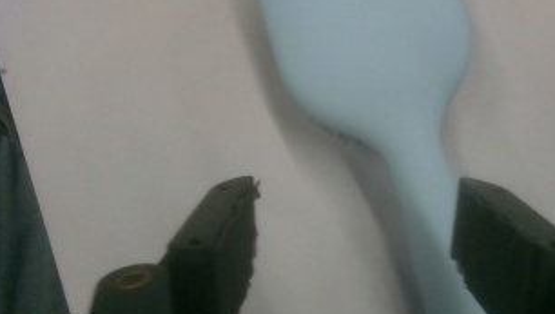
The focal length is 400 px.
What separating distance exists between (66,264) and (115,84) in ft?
0.282

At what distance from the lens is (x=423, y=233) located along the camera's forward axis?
129mm

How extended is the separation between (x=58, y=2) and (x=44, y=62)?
0.112 feet

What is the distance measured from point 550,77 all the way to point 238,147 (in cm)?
13.9

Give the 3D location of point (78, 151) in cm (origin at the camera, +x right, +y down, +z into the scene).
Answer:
(-9.2, -0.2, 19.6)

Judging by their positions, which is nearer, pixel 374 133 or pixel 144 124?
pixel 374 133

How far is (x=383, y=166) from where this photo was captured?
16.6cm

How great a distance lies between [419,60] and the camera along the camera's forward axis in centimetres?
14.5

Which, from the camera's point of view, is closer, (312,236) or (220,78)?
(312,236)

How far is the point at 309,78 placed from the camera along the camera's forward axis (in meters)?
0.149

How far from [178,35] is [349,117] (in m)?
0.103

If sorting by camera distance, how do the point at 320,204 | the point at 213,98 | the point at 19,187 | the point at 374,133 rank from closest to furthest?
the point at 374,133
the point at 320,204
the point at 213,98
the point at 19,187

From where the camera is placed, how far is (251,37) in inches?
7.64

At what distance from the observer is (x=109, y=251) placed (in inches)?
7.09

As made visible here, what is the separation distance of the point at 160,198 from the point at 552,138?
0.170 metres

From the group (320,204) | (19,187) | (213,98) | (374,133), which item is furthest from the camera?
(19,187)

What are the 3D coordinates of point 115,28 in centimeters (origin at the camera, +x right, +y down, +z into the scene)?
(-8.0, -6.4, 21.0)

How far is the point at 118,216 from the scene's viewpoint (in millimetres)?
183

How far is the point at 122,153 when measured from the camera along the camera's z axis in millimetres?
191

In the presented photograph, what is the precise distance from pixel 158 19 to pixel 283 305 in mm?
151

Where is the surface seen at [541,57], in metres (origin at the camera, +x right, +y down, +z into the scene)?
(0.115, -0.044, 0.162)

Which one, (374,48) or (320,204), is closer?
(374,48)

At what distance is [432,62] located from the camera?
14.5 centimetres
